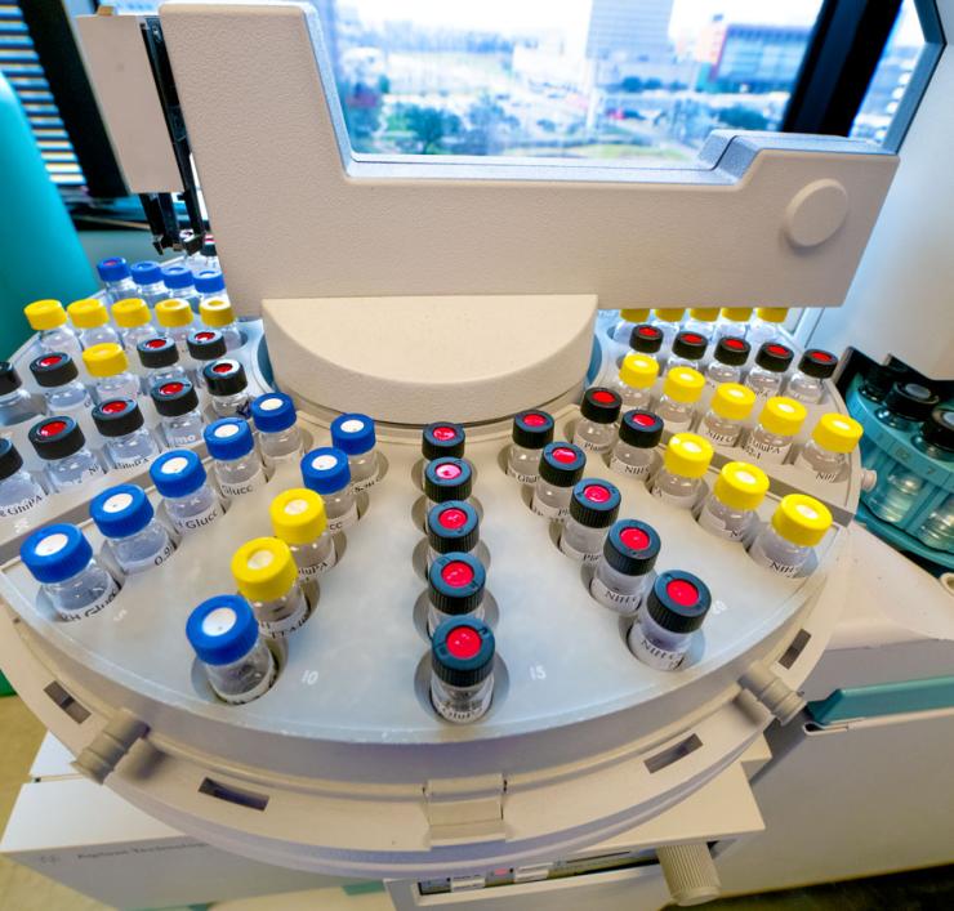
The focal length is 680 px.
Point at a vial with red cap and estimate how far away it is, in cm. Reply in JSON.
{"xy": [462, 669], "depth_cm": 10.9}
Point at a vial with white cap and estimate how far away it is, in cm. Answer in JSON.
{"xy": [231, 648], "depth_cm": 11.2}
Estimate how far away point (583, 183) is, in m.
0.167
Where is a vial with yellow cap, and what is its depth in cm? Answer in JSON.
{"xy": [271, 585], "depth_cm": 12.0}
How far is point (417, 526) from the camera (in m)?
0.149
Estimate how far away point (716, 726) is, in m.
0.140
